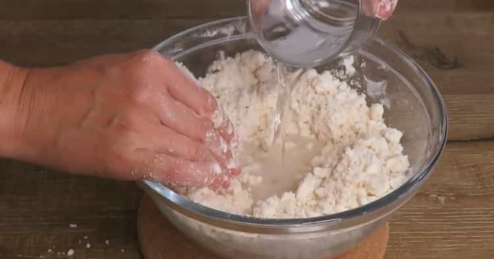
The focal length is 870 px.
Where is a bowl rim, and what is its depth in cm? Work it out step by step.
Location: (324, 219)
Endpoints: (139, 182), (445, 135)
Span in the image = sqrt((445 - 139)^2 + (182 - 135)^2) = 310 px
True span ≈ 23.5 cm
Distance = focal length * true span / span in the image = 870 * 23.5 / 310 = 66.0 cm
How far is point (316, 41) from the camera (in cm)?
76.9
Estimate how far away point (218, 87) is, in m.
0.837
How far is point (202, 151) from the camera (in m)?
0.694
